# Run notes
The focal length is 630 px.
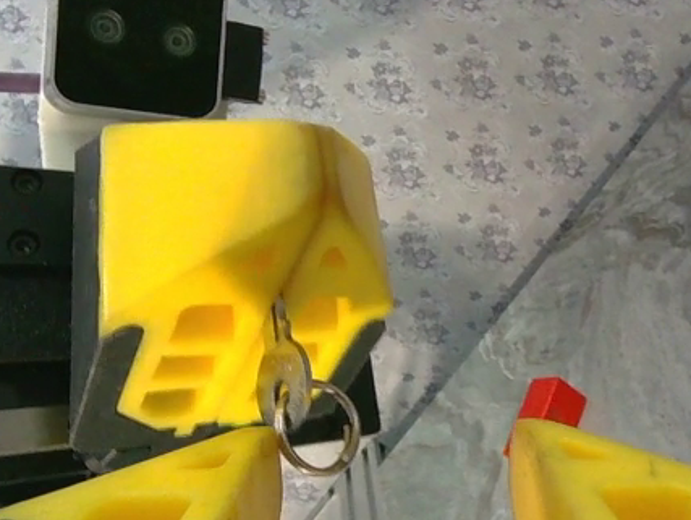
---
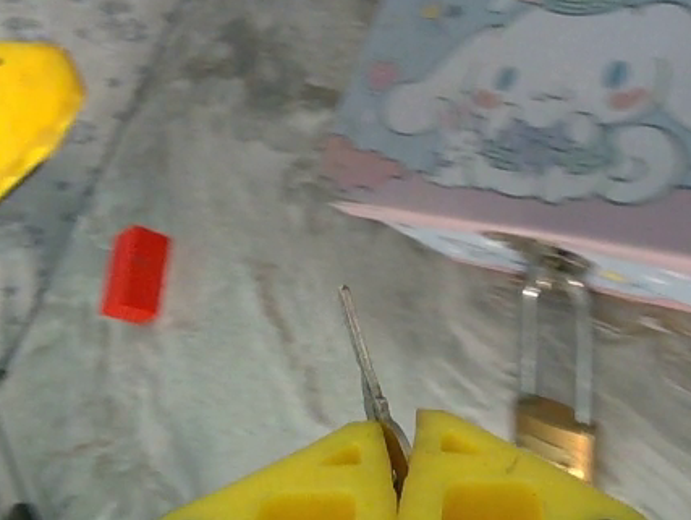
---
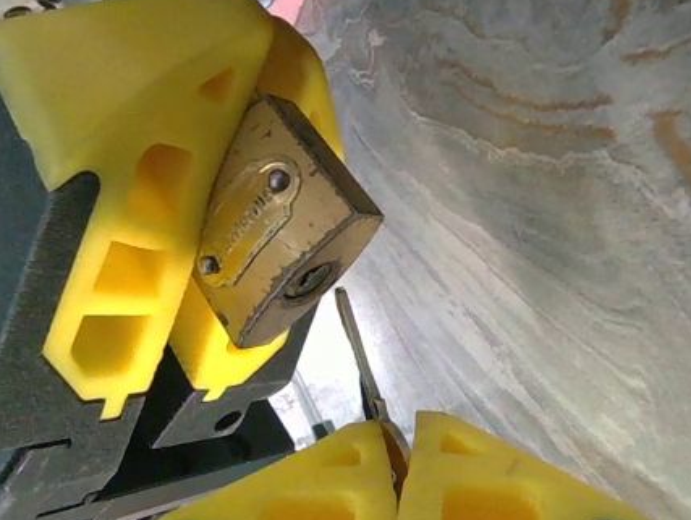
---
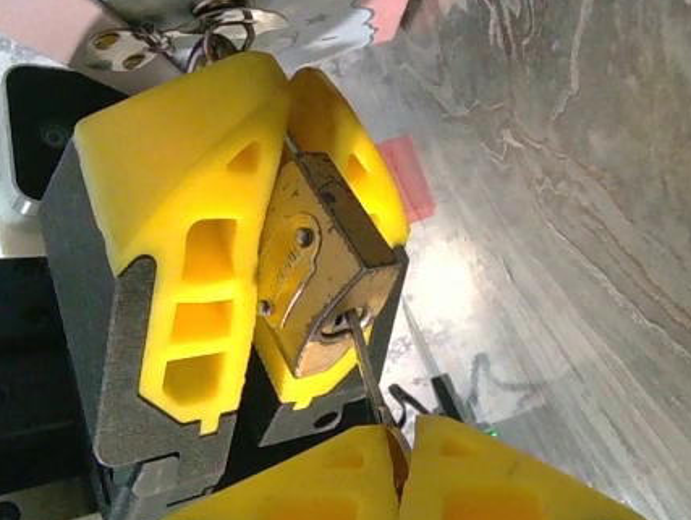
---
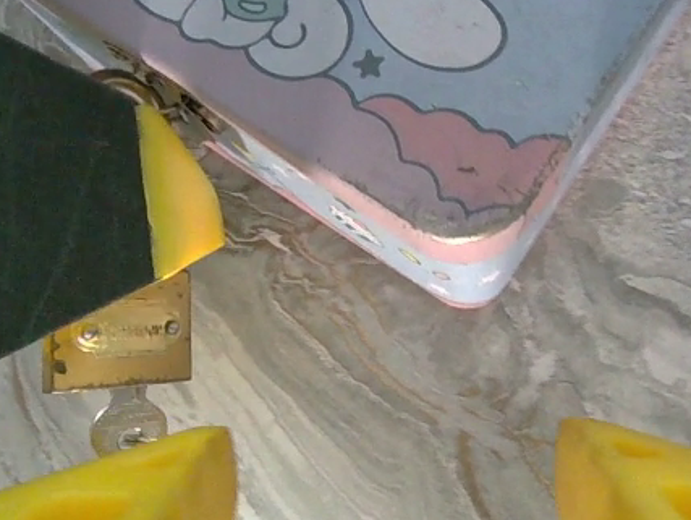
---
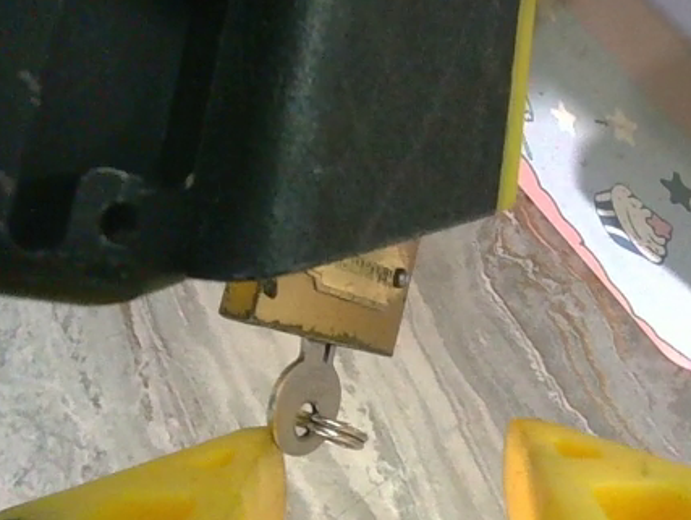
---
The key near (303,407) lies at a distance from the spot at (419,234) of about 45mm.
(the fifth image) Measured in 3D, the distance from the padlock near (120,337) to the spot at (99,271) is 33mm.
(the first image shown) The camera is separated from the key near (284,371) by 102mm.
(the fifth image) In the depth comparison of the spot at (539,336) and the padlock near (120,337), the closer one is the padlock near (120,337).
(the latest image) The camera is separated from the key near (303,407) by 98mm.
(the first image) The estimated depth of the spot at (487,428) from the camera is 530mm.
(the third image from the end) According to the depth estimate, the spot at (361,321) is 104mm from the camera.
